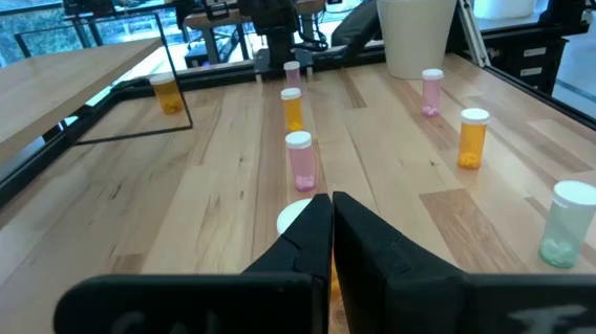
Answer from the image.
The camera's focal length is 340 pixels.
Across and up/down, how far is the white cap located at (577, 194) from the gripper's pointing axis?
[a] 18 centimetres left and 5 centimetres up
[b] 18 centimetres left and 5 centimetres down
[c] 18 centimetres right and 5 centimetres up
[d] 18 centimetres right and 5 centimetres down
d
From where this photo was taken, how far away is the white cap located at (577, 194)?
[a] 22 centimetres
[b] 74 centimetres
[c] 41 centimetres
a
